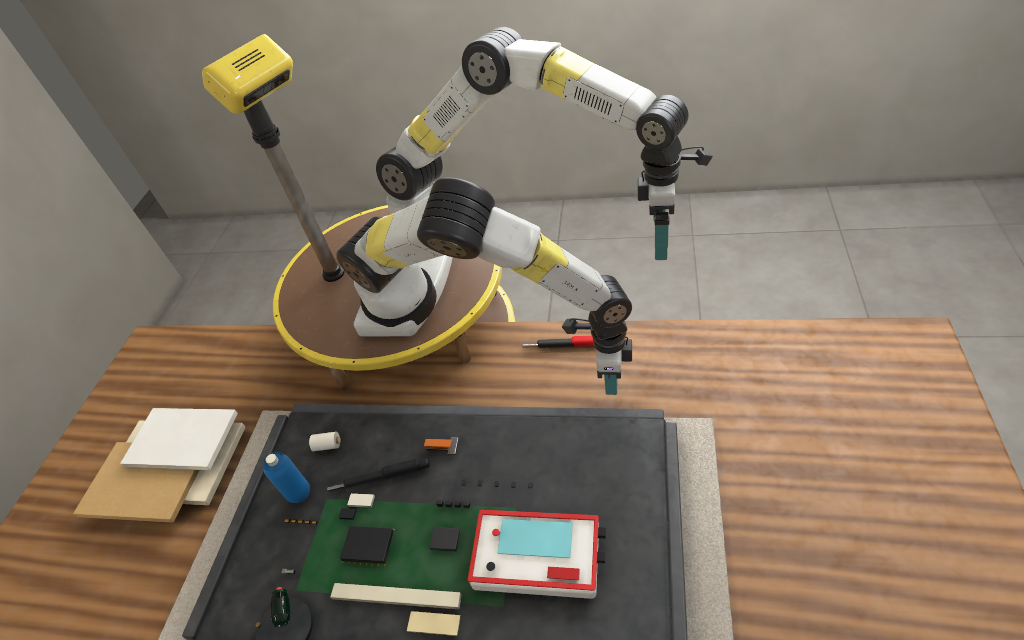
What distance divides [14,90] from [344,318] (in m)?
1.838

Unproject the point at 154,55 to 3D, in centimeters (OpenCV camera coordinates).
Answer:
(-158.3, -117.2, 286.8)

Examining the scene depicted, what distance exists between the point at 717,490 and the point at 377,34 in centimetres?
227.8

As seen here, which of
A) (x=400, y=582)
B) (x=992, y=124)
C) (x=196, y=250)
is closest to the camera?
(x=400, y=582)

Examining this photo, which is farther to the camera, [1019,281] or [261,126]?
[1019,281]

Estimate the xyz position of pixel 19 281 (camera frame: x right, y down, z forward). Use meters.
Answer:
(-1.798, -0.141, 2.364)

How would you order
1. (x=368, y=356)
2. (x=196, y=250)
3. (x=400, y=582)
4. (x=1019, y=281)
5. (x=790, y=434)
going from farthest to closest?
1. (x=196, y=250)
2. (x=1019, y=281)
3. (x=368, y=356)
4. (x=790, y=434)
5. (x=400, y=582)

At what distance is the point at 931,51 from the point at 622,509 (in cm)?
230.1

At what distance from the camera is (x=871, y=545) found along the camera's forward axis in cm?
113.8

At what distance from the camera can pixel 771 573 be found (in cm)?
113.2

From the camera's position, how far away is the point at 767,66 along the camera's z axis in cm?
256.4

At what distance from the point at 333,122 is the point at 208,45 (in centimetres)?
59.1

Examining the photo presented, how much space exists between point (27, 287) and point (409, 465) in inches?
77.15

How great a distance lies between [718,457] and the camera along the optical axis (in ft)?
4.255

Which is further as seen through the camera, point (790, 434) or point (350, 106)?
point (350, 106)

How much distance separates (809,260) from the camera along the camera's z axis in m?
2.645

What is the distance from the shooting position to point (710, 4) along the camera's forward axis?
2.419 m

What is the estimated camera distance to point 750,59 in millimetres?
2552

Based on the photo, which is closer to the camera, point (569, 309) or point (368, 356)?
point (368, 356)

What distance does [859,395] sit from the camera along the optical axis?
134.2 cm

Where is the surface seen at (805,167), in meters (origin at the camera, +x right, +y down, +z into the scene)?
(1.303, -0.677, 2.874)

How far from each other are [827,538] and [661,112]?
81.0 cm

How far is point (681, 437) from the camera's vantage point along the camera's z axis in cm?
133.1
